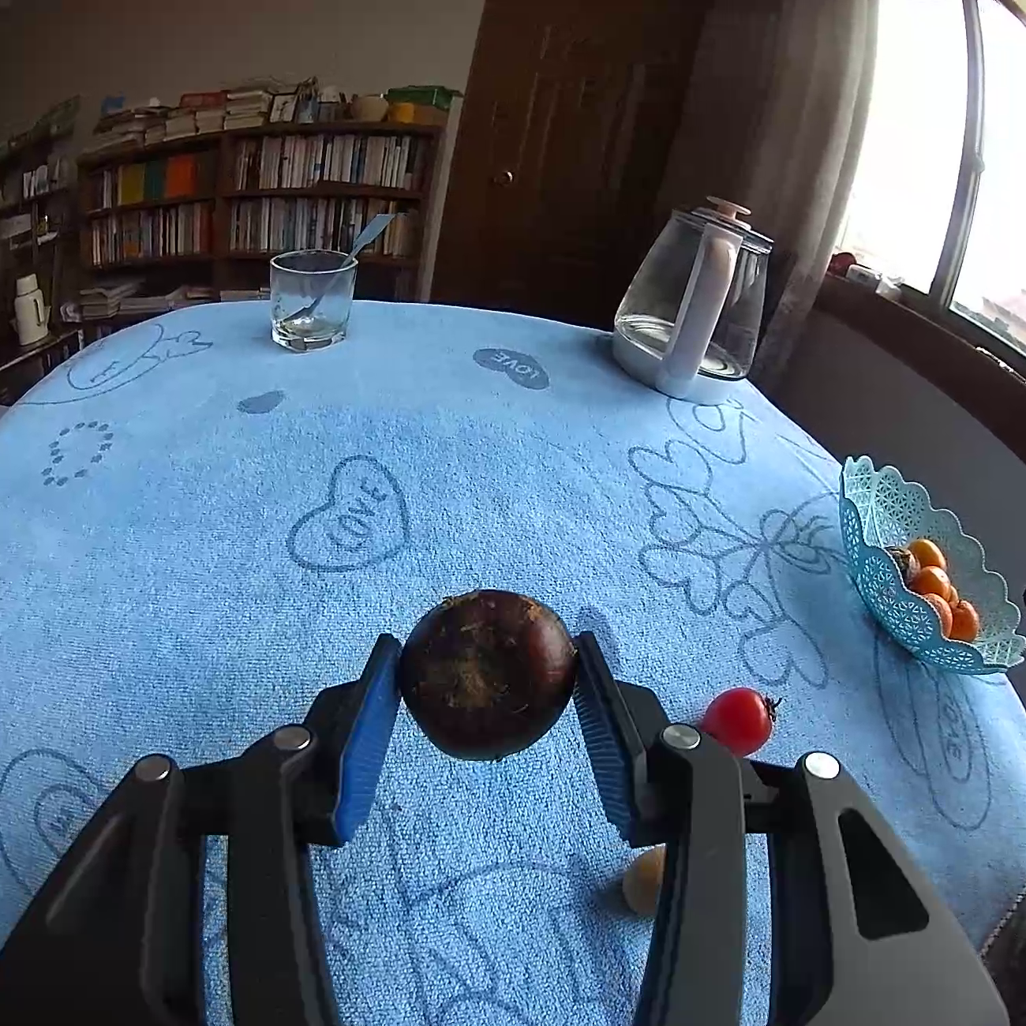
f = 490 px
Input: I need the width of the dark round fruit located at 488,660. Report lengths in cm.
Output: 4.1 cm
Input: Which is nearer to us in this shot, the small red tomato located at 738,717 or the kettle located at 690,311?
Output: the small red tomato
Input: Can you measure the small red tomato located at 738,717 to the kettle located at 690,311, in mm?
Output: 321 mm
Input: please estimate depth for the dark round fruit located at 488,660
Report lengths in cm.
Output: 10.4 cm
